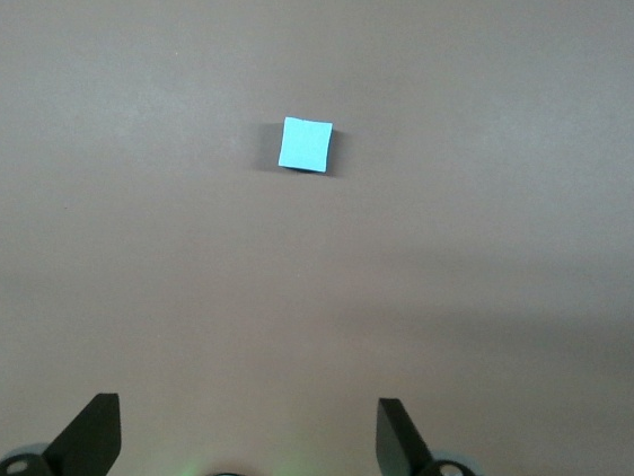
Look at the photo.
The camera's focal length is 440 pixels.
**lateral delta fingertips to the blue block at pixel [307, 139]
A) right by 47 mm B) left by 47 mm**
A

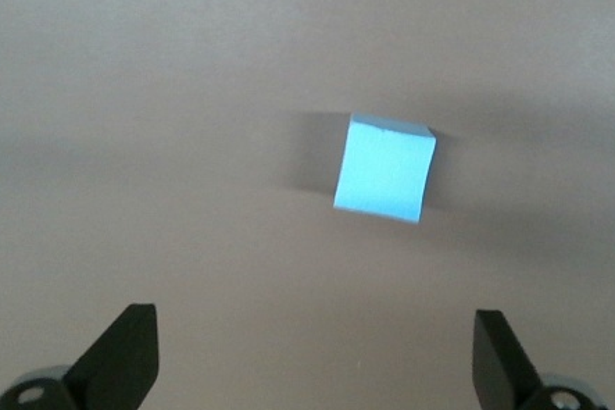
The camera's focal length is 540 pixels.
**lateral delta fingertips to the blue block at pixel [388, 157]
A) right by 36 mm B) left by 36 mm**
A

